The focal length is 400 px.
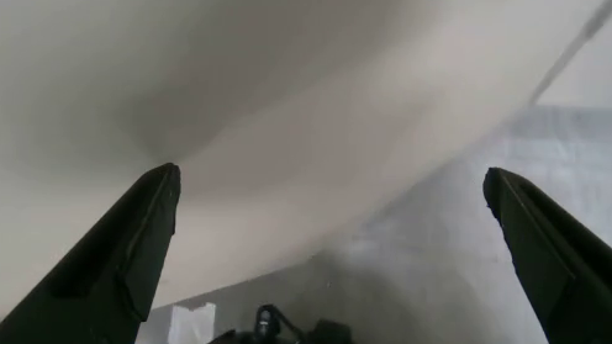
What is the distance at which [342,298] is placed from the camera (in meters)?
0.704

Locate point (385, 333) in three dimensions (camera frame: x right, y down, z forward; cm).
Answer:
(13.5, 27.4, 67.4)

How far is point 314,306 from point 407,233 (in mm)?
212

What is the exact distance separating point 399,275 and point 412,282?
0.082ft

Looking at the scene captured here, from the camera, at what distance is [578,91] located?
489 millimetres

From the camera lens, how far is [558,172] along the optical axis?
2.047 ft

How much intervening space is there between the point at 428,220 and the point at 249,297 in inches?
14.17

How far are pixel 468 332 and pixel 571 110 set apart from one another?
0.385 metres

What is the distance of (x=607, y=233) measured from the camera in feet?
1.951

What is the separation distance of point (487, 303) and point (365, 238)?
21.9 centimetres

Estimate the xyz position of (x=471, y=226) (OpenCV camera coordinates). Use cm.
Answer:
(27.0, 8.9, 65.5)

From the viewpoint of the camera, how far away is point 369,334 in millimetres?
681

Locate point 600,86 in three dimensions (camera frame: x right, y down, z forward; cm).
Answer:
(33.5, -9.7, 46.1)

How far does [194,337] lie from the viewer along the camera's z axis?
30.59 inches

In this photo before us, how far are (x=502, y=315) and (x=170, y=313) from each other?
24.34 inches

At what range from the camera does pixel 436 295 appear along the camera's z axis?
2.157ft

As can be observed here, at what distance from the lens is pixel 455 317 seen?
2.109 ft

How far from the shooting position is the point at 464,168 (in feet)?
2.195
